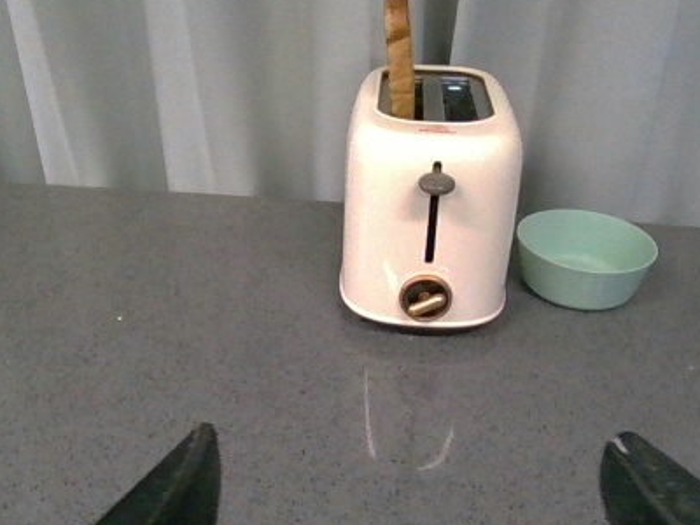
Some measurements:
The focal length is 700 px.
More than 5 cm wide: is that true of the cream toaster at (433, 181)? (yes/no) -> yes
